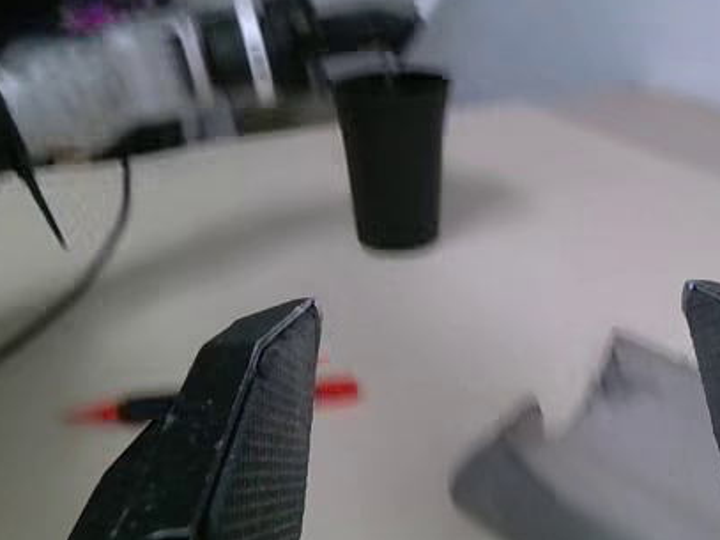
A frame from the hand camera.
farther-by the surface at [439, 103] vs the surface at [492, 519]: 17 cm
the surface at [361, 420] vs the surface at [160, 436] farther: the surface at [361, 420]
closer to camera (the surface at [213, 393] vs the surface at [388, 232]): the surface at [213, 393]
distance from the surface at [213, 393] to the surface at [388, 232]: 41 cm
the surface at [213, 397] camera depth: 7 cm
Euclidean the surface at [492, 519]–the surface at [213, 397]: 23 cm
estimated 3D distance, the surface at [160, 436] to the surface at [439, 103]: 40 cm
